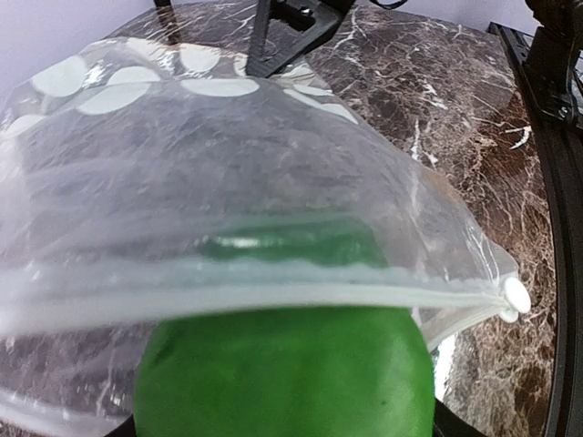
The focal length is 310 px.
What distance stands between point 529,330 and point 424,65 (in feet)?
0.94

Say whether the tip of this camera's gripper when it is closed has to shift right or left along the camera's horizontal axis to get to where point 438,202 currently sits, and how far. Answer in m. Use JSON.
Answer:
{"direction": "right", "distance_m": 0.095}

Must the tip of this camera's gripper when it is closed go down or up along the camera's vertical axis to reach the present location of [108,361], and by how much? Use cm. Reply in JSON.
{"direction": "down", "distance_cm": 2.7}

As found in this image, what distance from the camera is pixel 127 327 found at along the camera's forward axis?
159mm

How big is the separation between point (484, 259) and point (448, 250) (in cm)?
2.8

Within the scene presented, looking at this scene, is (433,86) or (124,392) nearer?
(124,392)

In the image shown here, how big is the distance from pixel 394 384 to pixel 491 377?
11.3 cm

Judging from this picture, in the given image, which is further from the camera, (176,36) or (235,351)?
(176,36)

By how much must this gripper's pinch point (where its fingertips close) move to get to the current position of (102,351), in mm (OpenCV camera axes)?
(-108, 23, 58)

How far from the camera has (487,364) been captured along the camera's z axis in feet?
0.42

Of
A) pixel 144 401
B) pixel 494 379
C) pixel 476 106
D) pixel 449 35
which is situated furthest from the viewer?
pixel 449 35

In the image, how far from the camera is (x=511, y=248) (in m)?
0.16

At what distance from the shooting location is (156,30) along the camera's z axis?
443 millimetres

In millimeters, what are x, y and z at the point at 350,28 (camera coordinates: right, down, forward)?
(89, -257, 360)

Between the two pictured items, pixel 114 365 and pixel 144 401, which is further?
pixel 114 365

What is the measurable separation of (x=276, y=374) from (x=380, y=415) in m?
0.03

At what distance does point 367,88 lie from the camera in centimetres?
26.8

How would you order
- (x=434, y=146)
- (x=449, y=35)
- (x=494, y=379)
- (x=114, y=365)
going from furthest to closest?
(x=449, y=35), (x=434, y=146), (x=114, y=365), (x=494, y=379)

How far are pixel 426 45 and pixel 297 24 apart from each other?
0.21 m

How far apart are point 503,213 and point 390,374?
0.576 ft

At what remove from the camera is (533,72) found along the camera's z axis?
0.858 ft

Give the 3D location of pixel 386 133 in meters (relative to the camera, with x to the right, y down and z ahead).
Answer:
(0.080, -0.067, 0.229)

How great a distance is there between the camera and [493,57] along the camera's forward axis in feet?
1.01

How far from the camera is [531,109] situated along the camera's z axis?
0.797 feet

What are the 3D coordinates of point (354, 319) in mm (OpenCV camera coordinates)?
(17, 23, 70)

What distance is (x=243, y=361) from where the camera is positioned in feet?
0.21

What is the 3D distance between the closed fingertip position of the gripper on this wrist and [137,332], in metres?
0.11
